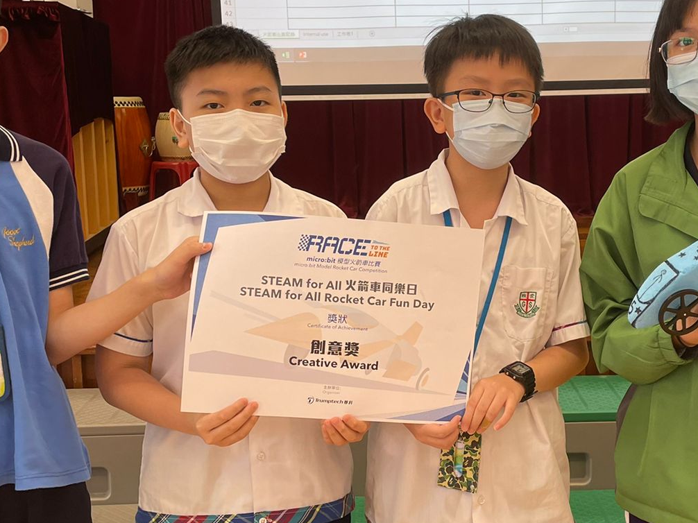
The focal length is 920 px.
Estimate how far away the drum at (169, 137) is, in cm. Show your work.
Edges: (160, 113), (185, 158)
True size ≈ 32.0 cm
Size in the image = √((185 − 160)² + (158 − 113)²) = 51 px
Depth = focal length × true size ÷ size in the image = 920 × 32.0 ÷ 51 = 577.3 cm
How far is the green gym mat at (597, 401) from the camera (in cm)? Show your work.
Edges: (557, 397), (625, 396)
True size ≈ 18.5 cm
Size in the image = √((625 − 557)² + (397 − 396)²) = 68 px
Depth = focal length × true size ÷ size in the image = 920 × 18.5 ÷ 68 = 250.3 cm
